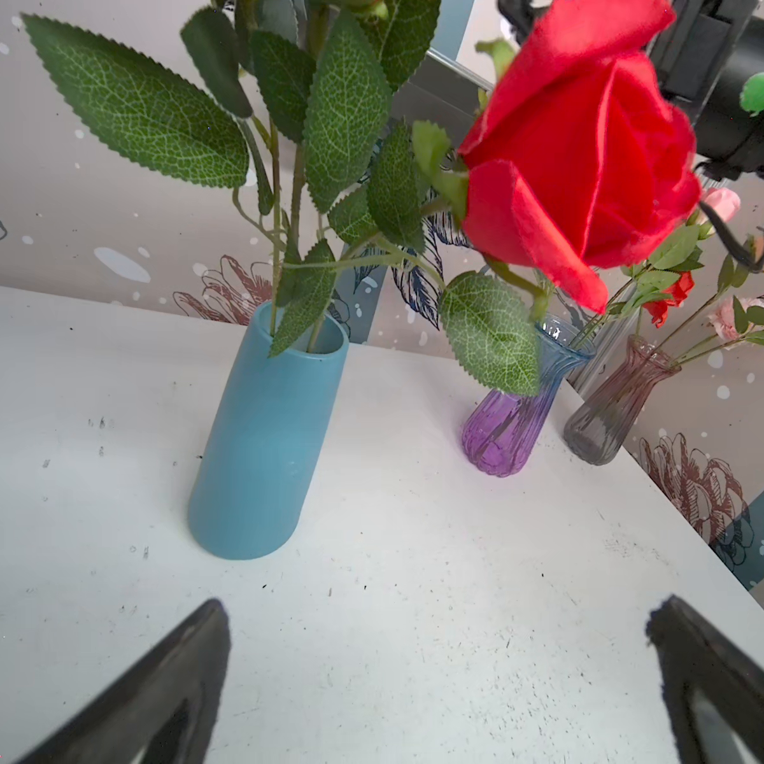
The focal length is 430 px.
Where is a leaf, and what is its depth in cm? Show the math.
Position in the image: (147, 113)
Edge pixels: (106, 144), (155, 62)
Size in pixels = sqrt((155 - 106)**2 + (144 - 62)**2) = 96 px
True size ~ 3.6 cm
Distance = focal length * true size / size in pixels = 430 * 3.6 / 96 = 16.1 cm
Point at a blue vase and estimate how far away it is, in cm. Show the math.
Position in the image: (279, 396)
Edge pixels: (215, 418), (320, 450)
Size in pixels = sqrt((320 - 215)**2 + (450 - 418)**2) = 110 px
True size ~ 8.3 cm
Distance = focal length * true size / size in pixels = 430 * 8.3 / 110 = 32.4 cm
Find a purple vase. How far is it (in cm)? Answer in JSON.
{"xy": [503, 425], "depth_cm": 60.6}
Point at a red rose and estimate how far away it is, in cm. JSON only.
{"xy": [682, 288], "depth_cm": 57.9}
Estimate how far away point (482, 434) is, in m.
0.627
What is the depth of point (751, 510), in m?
0.753
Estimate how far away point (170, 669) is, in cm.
7.4
